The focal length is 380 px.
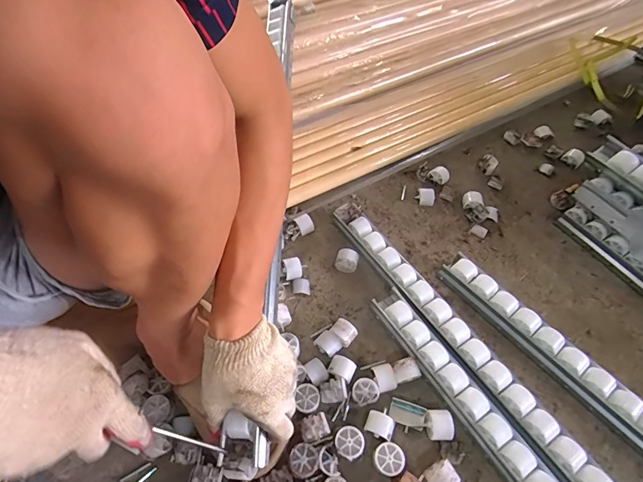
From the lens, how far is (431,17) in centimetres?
93.3

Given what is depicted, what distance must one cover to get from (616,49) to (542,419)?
0.962 metres

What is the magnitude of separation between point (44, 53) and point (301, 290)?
48.9 centimetres

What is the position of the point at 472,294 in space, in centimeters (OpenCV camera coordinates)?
(23.1, 8.2, 58.9)

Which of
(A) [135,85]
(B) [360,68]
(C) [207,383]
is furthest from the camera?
(B) [360,68]

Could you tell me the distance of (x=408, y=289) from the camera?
572mm

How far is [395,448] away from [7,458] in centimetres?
38.8

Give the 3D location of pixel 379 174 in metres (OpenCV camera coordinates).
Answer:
(0.111, -0.128, 0.735)

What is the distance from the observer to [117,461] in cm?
46.0

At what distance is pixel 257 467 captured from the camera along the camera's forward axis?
1.271 ft

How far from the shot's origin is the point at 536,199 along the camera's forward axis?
739 millimetres

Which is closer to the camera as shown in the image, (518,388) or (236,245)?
(236,245)

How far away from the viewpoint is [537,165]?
780 mm

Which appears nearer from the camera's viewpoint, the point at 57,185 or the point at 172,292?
the point at 57,185

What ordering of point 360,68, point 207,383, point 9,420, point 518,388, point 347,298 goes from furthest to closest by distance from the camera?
point 360,68 > point 347,298 > point 518,388 > point 207,383 > point 9,420

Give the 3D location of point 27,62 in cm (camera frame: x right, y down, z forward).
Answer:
(-11.6, -7.0, 14.6)

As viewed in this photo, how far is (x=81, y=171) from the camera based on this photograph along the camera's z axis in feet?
0.626

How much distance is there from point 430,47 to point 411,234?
523 millimetres

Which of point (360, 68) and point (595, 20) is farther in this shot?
point (595, 20)

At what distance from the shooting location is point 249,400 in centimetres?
37.9

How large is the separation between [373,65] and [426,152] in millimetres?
248

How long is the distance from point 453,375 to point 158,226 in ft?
1.390

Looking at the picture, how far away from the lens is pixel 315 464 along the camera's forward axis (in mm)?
450
